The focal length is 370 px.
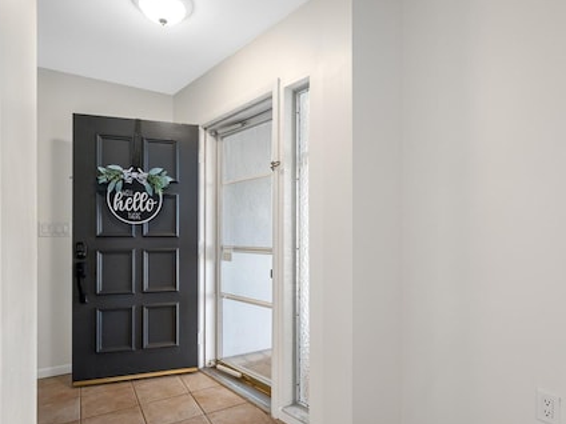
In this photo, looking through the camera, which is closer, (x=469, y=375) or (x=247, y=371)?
(x=469, y=375)

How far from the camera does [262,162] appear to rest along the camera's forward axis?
268 centimetres

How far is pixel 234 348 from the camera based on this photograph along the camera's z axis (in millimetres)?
2927

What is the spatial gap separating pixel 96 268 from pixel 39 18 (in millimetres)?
1669

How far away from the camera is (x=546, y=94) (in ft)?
4.71

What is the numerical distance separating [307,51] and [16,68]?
1.39 m

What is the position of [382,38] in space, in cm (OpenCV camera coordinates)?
(51, -88, 194)

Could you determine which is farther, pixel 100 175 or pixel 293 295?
pixel 100 175

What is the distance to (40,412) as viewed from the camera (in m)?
2.20

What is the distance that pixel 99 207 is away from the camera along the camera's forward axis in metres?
2.74

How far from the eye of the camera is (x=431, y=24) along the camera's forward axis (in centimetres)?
187

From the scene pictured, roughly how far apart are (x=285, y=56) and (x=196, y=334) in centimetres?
219

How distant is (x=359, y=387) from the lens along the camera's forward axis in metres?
1.74

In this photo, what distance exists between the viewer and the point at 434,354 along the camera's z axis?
1.76 meters

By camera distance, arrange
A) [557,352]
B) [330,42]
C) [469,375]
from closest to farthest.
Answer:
[557,352], [469,375], [330,42]

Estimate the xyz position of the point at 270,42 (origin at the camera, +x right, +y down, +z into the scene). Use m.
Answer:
(-0.08, -1.07, 2.39)

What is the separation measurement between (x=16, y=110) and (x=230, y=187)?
178 cm

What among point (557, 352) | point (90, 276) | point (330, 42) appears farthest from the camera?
point (90, 276)

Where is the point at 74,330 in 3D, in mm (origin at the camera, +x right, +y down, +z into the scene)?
(-1553, 883, 2646)

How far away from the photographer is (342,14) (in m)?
1.88

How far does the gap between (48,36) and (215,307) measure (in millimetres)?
2291

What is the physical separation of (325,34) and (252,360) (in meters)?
2.27

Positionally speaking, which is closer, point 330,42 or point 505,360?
point 505,360
